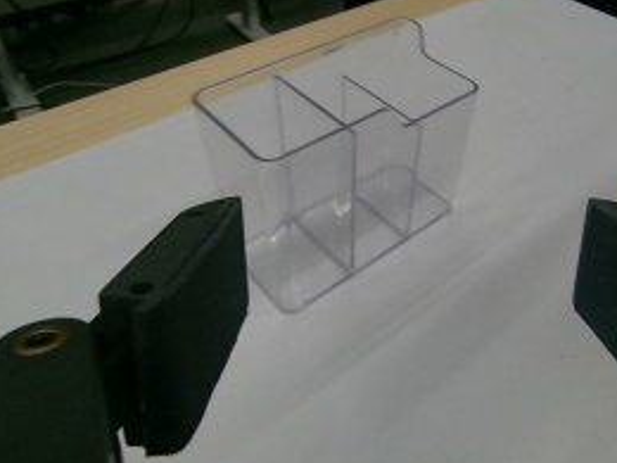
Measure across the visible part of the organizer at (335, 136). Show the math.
Physical size ≈ 11.4 cm
Edges: (314, 48), (387, 251)
Apparent size = √((387 − 314)² + (251 − 48)²) = 216 px
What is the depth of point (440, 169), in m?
0.281
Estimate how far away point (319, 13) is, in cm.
191.3
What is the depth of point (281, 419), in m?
0.227
